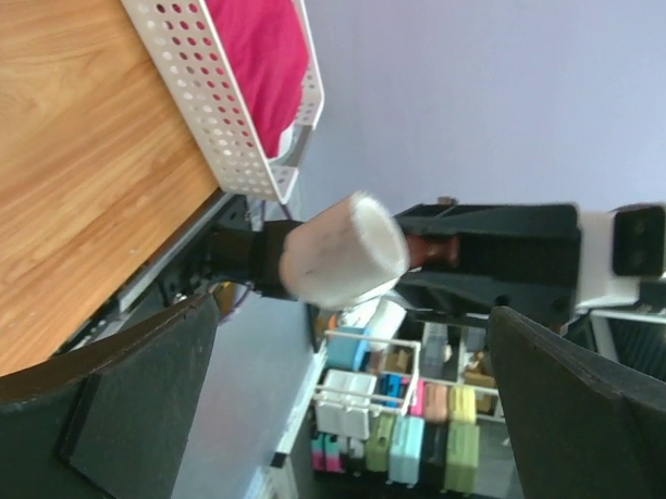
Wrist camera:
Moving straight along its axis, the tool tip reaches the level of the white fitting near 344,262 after 1.6 centimetres.
